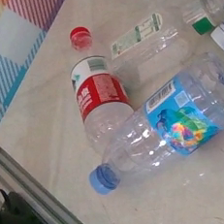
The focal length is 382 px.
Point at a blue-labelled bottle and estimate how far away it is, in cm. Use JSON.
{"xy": [177, 117], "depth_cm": 35.3}
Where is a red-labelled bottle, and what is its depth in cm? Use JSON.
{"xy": [99, 94], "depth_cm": 45.6}
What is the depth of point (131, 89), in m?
0.513
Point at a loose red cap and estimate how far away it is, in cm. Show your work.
Pixel: (80, 38)
Endpoints: (77, 27), (84, 49)
Size in the image = √((84 − 77)² + (49 − 27)²) = 23 px
Actual size ≈ 3.5 cm
Distance from the camera = focal length × actual size ÷ size in the image = 382 × 3.5 ÷ 23 = 58.1 cm
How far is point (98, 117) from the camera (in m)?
0.441
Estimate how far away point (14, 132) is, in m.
0.675
